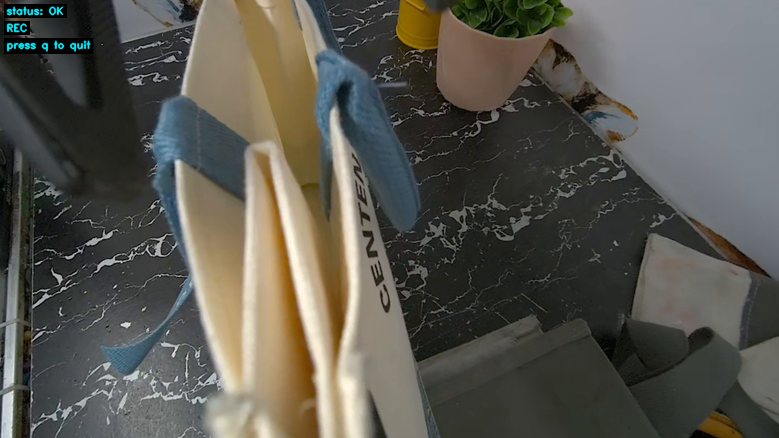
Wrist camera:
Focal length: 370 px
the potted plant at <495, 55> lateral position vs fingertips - 165 mm right.
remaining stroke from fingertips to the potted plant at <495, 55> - 379 mm.
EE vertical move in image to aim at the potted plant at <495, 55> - Up.
